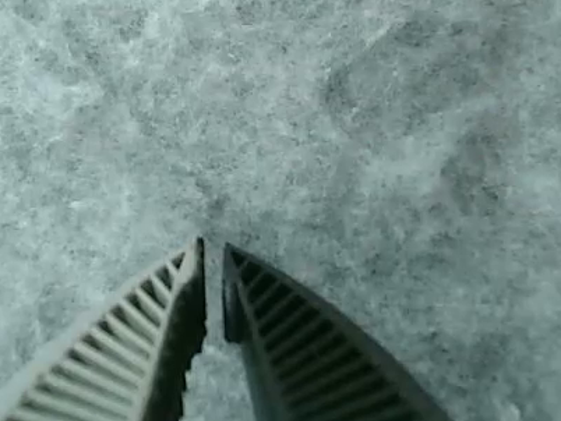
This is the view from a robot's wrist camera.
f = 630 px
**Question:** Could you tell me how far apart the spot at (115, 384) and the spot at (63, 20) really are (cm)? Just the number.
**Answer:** 9.7

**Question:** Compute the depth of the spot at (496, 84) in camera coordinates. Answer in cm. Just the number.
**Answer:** 15.0

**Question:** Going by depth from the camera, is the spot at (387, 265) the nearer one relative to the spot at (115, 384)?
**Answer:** No.

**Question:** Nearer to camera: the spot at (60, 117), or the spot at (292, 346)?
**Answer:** spot at (292, 346)

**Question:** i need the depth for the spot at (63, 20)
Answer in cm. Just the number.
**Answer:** 15.2

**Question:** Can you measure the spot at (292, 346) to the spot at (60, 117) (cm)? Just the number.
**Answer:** 8.4

